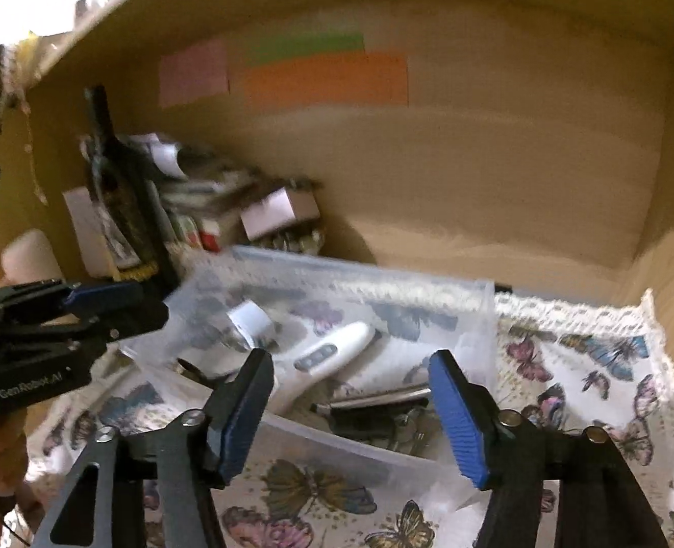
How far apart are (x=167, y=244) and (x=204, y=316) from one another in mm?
125

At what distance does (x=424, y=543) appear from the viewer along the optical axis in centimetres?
13.7

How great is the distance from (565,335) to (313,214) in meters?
0.33

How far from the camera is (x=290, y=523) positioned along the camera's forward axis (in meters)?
0.16

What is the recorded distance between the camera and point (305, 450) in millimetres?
169

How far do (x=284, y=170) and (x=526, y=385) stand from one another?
375mm

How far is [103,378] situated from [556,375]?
1.484 ft

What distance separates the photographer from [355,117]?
333mm

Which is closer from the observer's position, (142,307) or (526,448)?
(526,448)

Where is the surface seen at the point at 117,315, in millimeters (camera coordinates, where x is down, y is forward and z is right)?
(21, 137, -116)

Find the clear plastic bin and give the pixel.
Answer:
(465, 298)

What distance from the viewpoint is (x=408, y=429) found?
20.8 cm

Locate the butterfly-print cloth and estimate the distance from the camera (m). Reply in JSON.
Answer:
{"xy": [588, 375], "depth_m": 0.216}

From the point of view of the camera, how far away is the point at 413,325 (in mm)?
304

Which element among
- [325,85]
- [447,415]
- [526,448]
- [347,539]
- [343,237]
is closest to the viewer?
[526,448]

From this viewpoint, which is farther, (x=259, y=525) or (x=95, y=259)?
(x=95, y=259)

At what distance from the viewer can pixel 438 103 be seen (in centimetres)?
29.1

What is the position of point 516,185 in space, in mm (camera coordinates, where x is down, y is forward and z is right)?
(-101, 304, 200)

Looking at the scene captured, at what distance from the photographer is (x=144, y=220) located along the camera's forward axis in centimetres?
32.1
